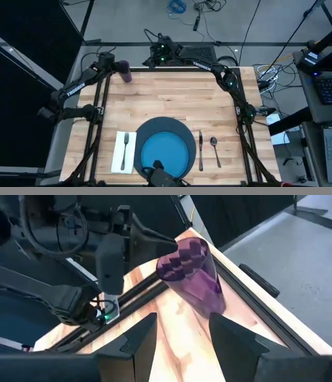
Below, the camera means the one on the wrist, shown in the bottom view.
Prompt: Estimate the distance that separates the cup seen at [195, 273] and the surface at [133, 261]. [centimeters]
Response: 8.8

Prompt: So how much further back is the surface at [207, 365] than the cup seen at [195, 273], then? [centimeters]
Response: 6.4

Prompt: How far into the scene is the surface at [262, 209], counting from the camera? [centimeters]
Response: 138.1

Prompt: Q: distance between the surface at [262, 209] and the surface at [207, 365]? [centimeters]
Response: 151.9

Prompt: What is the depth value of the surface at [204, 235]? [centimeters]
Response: 141.8

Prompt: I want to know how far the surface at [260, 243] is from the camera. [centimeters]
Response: 139.8

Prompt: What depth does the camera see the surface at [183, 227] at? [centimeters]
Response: 127.6

